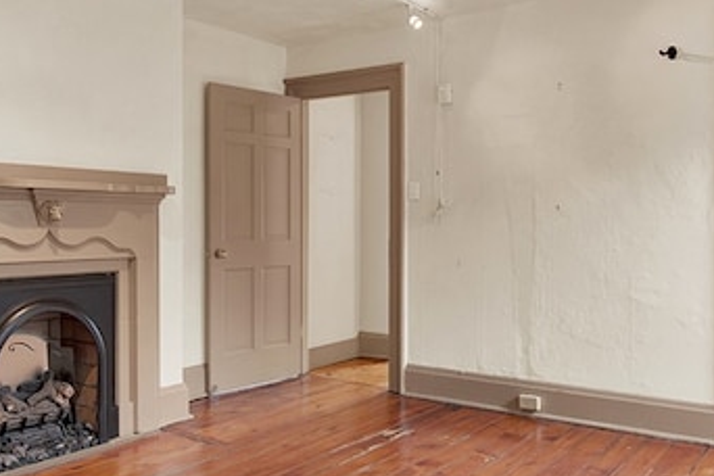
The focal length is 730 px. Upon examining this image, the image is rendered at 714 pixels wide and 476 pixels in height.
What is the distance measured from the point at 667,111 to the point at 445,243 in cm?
159

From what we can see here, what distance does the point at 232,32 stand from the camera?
5.18m

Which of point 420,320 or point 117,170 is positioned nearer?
point 117,170

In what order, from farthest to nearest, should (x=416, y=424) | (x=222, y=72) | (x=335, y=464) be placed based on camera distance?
1. (x=222, y=72)
2. (x=416, y=424)
3. (x=335, y=464)

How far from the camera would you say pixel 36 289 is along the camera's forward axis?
3.57 m

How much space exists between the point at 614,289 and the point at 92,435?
3.00m

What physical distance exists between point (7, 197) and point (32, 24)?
0.89 m

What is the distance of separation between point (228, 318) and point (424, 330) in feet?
4.47

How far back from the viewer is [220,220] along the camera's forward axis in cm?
504

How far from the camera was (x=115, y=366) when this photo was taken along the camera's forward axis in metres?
3.96

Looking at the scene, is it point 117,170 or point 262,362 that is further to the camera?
point 262,362

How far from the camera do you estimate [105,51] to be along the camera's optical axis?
3.93 m

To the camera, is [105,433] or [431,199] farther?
[431,199]

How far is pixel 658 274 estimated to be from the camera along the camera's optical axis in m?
4.11

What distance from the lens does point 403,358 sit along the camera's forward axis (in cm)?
507

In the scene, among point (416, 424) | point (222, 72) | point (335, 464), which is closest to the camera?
point (335, 464)

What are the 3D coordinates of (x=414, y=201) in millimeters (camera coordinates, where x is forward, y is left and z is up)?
(5022, -393, 251)

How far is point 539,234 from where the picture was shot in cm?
451

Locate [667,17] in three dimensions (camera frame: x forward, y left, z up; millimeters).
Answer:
(4046, -1716, 1220)

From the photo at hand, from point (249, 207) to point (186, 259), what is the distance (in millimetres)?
619

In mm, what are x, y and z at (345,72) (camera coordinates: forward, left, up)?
(5294, 84, 1205)

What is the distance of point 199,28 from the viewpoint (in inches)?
195

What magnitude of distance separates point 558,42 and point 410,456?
2553 millimetres
